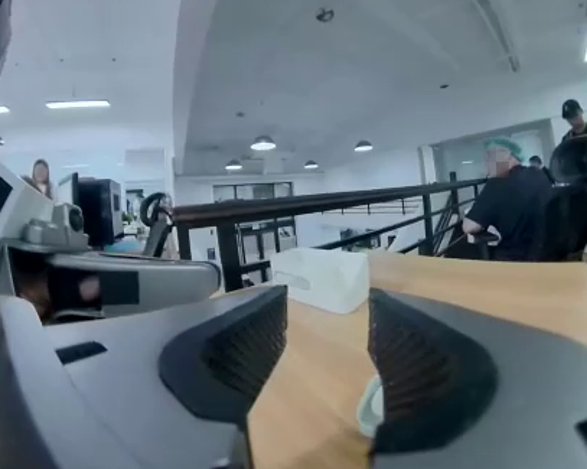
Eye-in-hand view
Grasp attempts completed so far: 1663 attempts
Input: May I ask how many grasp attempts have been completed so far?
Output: So far, 1663 grasp attempts have been completed.
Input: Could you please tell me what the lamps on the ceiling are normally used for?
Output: Lighting up the room
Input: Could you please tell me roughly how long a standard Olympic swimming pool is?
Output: A standard Olympic swimming pool is 50 metres long.
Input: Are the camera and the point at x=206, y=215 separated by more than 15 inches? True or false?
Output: True.
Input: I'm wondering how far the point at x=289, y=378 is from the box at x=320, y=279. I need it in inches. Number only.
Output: 8.3
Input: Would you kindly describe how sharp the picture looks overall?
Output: Somewhat soft and blurry
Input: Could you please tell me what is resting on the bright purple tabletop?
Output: The tabletop is light wood-coloured, not purple; a white block rests on it.
